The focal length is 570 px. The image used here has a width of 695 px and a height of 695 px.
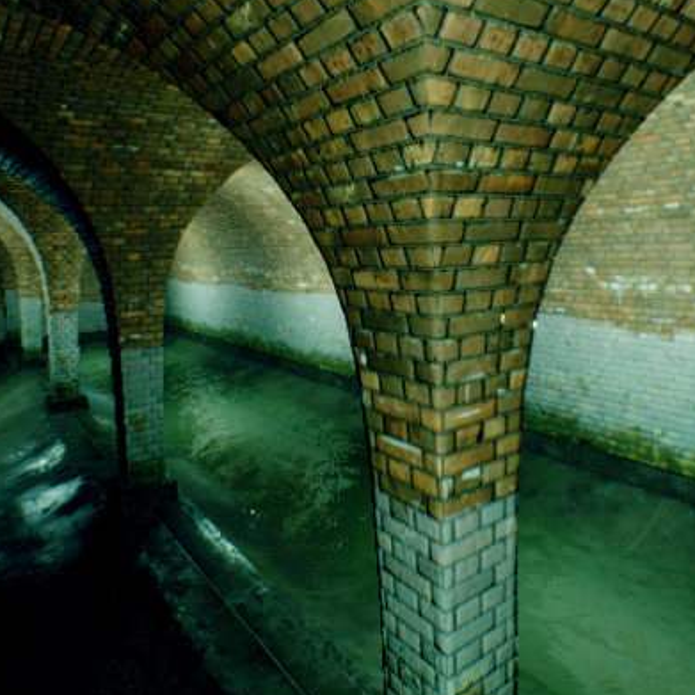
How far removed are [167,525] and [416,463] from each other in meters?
4.73

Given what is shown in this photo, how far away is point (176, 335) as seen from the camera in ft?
64.6

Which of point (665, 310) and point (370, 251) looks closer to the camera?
point (370, 251)

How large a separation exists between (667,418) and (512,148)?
5769 mm

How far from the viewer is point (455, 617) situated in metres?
2.50

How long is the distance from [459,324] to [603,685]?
3.93 metres

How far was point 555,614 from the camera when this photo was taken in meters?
5.56

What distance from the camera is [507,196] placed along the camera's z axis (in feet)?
6.77

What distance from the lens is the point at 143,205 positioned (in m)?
5.89

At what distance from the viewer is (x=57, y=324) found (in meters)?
10.5

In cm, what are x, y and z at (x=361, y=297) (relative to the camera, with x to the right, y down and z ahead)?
(6, -23, 246)

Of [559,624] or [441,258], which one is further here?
[559,624]

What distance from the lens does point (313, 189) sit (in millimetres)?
2354

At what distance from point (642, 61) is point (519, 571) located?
5409 millimetres

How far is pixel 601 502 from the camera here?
22.8 feet

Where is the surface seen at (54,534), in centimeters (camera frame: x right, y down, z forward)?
(-332, 205, 685)

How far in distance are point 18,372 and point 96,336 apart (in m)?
6.12

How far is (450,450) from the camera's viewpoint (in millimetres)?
2329

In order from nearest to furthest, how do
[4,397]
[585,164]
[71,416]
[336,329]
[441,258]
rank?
[441,258] → [585,164] → [71,416] → [336,329] → [4,397]

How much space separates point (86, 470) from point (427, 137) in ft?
25.1

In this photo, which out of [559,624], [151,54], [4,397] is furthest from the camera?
[4,397]

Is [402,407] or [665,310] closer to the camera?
[402,407]

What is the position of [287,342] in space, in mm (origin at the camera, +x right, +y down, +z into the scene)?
(-1444, -211, 13699)
